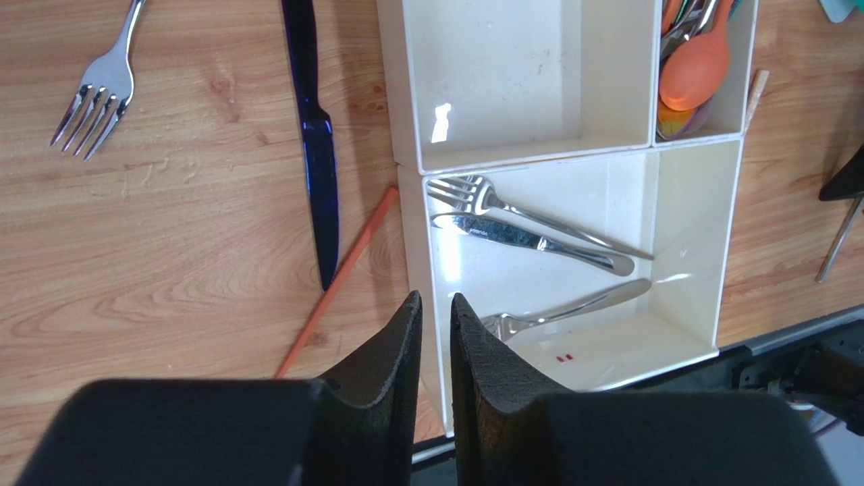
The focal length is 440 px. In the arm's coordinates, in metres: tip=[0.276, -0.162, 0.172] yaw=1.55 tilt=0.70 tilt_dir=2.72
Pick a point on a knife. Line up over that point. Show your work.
Knife: pixel (316, 129)
Spot straight below the gripper: (363, 219)
Error right in the picture ≈ -0.029 m
Error up in the picture ≈ 0.060 m
Picture right, in the arm's axes = (cos(yaw), sin(yaw)) = (cos(1.55), sin(1.55)) = (0.021, 1.000)
Picture up, in the arm's axes = (-sin(yaw), cos(yaw)) = (-1.000, 0.021)
Move = error right * picture right + error up * picture up = -0.029 * (0.021, 1.000) + 0.060 * (-1.000, 0.021) = (-0.061, -0.028) m
Target = tip + move = (0.276, -0.162) + (-0.061, -0.028) = (0.215, -0.190) m
Length of the move = sqrt((-0.061)^2 + (-0.028)^2) = 0.067 m
Lined up before moving (within 0.02 m)? 0.067 >= 0.02, so no
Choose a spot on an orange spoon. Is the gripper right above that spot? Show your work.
Orange spoon: pixel (697, 65)
Spot straight below the gripper: (363, 219)
Error right in the picture ≈ 0.189 m
Error up in the picture ≈ 0.100 m
Picture right, in the arm's axes = (cos(yaw), sin(yaw)) = (cos(1.55), sin(1.55)) = (0.021, 1.000)
Picture up, in the arm's axes = (-sin(yaw), cos(yaw)) = (-1.000, 0.021)
Move = error right * picture right + error up * picture up = 0.189 * (0.021, 1.000) + 0.100 * (-1.000, 0.021) = (-0.096, 0.191) m
Target = tip + move = (0.276, -0.162) + (-0.096, 0.191) = (0.180, 0.029) m
Length of the move = sqrt((-0.096)^2 + 0.191^2) = 0.214 m
Lined up (within 0.02 m)? 0.214 >= 0.02, so no
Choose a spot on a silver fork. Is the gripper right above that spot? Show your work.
Silver fork: pixel (103, 96)
Spot straight below the gripper: (363, 219)
Error right in the picture ≈ -0.143 m
Error up in the picture ≈ 0.077 m
Picture right, in the arm's axes = (cos(yaw), sin(yaw)) = (cos(1.55), sin(1.55)) = (0.021, 1.000)
Picture up, in the arm's axes = (-sin(yaw), cos(yaw)) = (-1.000, 0.021)
Move = error right * picture right + error up * picture up = -0.143 * (0.021, 1.000) + 0.077 * (-1.000, 0.021) = (-0.080, -0.141) m
Target = tip + move = (0.276, -0.162) + (-0.080, -0.141) = (0.196, -0.303) m
Length of the move = sqrt((-0.080)^2 + (-0.141)^2) = 0.162 m
Lined up (within 0.02 m)? 0.162 >= 0.02, so no
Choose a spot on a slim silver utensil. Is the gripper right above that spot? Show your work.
Slim silver utensil: pixel (622, 292)
Spot straight below the gripper: (363, 219)
Error right in the picture ≈ 0.223 m
Error up in the picture ≈ -0.074 m
Picture right, in the arm's axes = (cos(yaw), sin(yaw)) = (cos(1.55), sin(1.55)) = (0.021, 1.000)
Picture up, in the arm's axes = (-sin(yaw), cos(yaw)) = (-1.000, 0.021)
Move = error right * picture right + error up * picture up = 0.223 * (0.021, 1.000) + (-0.074) * (-1.000, 0.021) = (0.079, 0.221) m
Target = tip + move = (0.276, -0.162) + (0.079, 0.221) = (0.355, 0.059) m
Length of the move = sqrt(0.079^2 + 0.221^2) = 0.235 m
Lined up (within 0.02 m)? 0.235 >= 0.02, so no
